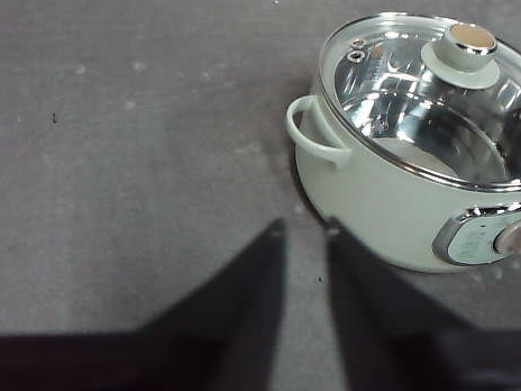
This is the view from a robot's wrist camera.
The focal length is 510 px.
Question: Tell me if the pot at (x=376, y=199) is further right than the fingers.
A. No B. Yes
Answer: B. Yes

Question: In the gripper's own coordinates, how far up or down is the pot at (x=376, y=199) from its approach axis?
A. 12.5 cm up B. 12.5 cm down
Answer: B. 12.5 cm down

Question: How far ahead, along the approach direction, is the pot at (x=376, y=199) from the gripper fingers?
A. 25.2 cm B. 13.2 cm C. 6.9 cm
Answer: A. 25.2 cm

